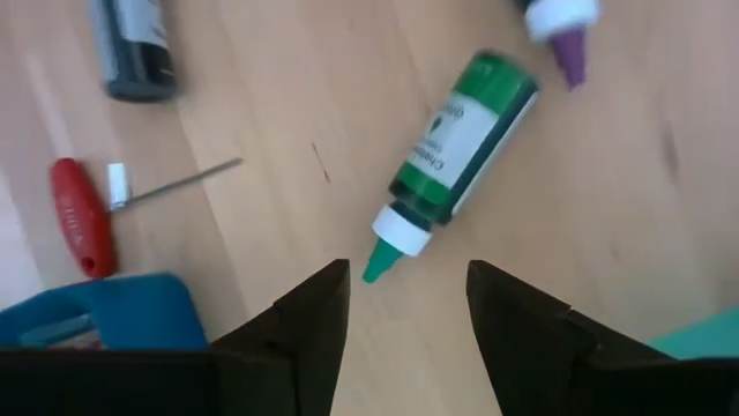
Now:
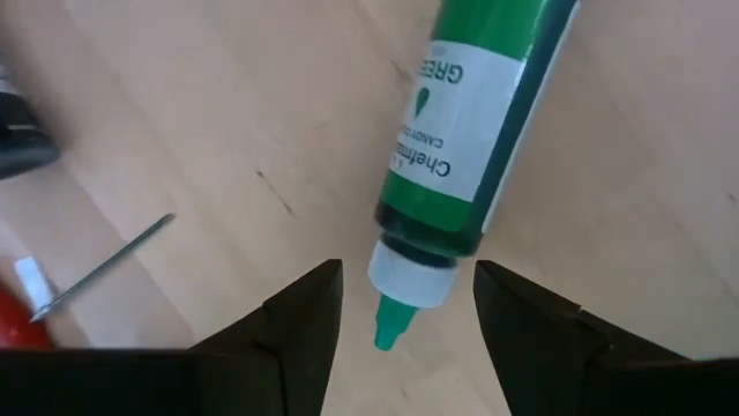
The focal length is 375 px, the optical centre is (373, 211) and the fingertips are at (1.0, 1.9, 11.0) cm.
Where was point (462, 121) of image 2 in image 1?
[456, 140]
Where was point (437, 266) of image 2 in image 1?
[420, 227]
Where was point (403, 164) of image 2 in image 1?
[415, 158]
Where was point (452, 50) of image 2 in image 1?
[461, 99]
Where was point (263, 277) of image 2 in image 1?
[293, 226]
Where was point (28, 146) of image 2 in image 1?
[162, 84]
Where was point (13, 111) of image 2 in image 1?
[161, 60]
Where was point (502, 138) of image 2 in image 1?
[477, 156]
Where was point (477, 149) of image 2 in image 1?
[461, 158]
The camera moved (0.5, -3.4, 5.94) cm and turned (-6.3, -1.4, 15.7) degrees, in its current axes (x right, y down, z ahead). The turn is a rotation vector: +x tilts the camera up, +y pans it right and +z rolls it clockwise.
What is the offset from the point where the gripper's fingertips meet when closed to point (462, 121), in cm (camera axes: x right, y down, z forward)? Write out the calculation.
In image 1: (456, 140)
Lens distortion: small
With the camera's turn undone = (456, 140) rotated by (6.3, 1.4, -15.7) degrees = (439, 74)
Disparity in y = 74 - 121 = -47 px
Pixels from centre = 74 - 211 = -137 px
Depth = (focal length * move down - pixels from centre * move ahead) / disparity = (375 * (-3.4) - (-137) * 5.94) / (-47) = (-1275 - (-813.78)) / (-47) = -461.22 / (-47) = 9.8 cm
Right of the camera = (x - centre x) * depth / focal length = (462 - 373) * 9.8 / 375 = 2.3 cm
Down from the camera = (y - centre y) * depth / focal length = (121 - 211) * 9.8 / 375 = -2.4 cm
Offset = (right, down, depth) - fingertips = (2.3, -2.4, 9.8) - (1.0, 1.9, 11.0) = (1.3, -4.3, -1.2) cm
Would closing now pinch that exact spot? no
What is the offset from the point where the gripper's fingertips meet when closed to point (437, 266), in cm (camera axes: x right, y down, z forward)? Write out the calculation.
In image 1: (420, 227)
Lens distortion: small
With the camera's turn undone = (420, 227) rotated by (6.3, 1.4, -15.7) degrees = (426, 172)
Disparity in y = 172 - 266 = -94 px
Pixels from centre = 172 - 211 = -39 px
Depth = (focal length * move down - pixels from centre * move ahead) / disparity = (375 * (-3.4) - (-39) * 5.94) / (-94) = (-1275 - (-231.66)) / (-94) = -1043.34 / (-94) = 11.1 cm
Right of the camera = (x - centre x) * depth / focal length = (437 - 373) * 11.1 / 375 = 1.9 cm
Down from the camera = (y - centre y) * depth / focal length = (266 - 211) * 11.1 / 375 = 1.6 cm
Offset = (right, down, depth) - fingertips = (1.9, 1.6, 11.1) - (1.0, 1.9, 11.0) = (0.9, -0.3, 0.1) cm
Would closing now pinch that exact spot? yes
